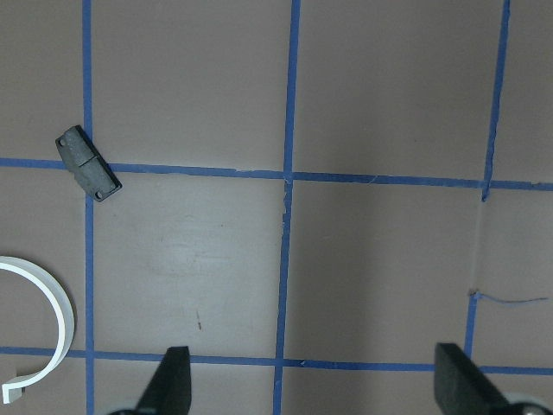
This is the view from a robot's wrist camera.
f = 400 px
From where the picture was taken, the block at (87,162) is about 47.1 centimeters away.
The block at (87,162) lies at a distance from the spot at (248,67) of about 21.9 centimeters.
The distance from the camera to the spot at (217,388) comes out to 51.9 centimeters.
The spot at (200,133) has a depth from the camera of 47.9 centimeters.
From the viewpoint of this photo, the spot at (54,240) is 49.3 centimeters away.
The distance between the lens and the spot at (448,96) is 47.5 centimeters.
